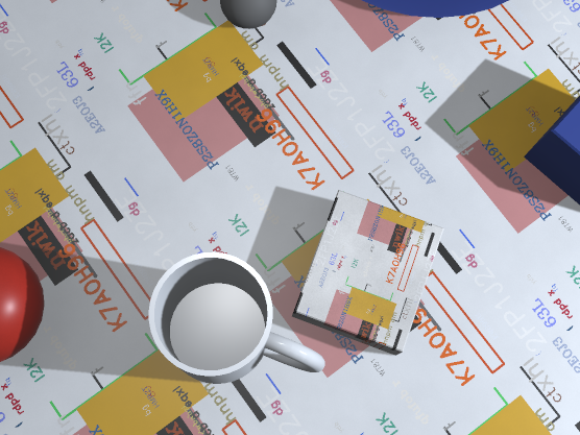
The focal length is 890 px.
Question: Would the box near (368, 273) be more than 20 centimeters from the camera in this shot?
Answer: yes

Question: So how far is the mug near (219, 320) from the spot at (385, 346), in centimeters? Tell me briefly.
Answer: Close to 10.9 centimeters.

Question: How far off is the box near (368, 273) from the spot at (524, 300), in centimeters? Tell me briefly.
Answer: Looks like 11.3 centimeters.

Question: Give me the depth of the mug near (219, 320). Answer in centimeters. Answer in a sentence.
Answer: It's roughly 58.7 centimeters from the lens.

